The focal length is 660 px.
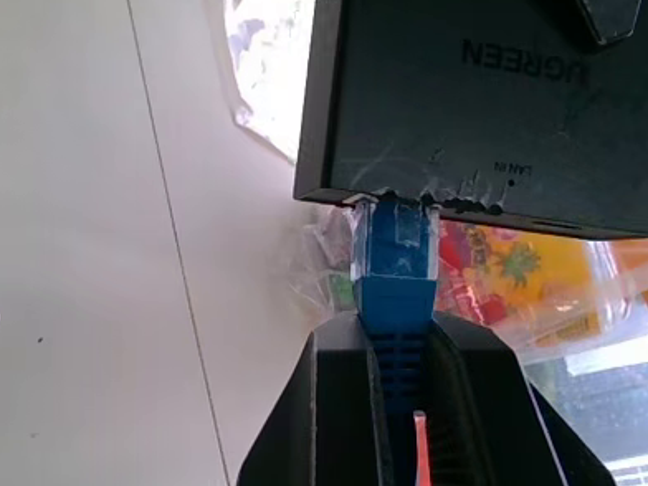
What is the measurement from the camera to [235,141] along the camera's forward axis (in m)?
0.393

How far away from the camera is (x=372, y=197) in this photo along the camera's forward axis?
0.090m

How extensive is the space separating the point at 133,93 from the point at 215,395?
5.69 inches

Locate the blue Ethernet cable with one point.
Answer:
[394, 253]

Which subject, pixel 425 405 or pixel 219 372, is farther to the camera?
pixel 219 372

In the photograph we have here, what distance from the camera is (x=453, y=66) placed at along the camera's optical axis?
9.2 centimetres

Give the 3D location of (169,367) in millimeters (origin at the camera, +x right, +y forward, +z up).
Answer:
(-59, 243, -48)

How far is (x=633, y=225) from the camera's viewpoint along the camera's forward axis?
0.326 feet

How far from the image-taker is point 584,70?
0.318 feet

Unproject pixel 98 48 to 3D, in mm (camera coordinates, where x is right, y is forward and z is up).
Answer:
(-100, 288, 86)

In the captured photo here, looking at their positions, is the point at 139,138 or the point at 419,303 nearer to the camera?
the point at 419,303

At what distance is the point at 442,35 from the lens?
0.092m

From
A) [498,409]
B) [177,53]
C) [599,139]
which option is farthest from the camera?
[177,53]

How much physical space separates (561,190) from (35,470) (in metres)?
0.144

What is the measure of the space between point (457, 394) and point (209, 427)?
0.197 meters

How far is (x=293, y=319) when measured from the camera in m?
0.367

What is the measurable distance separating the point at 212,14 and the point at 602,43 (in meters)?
0.365

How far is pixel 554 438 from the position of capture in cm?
6.9
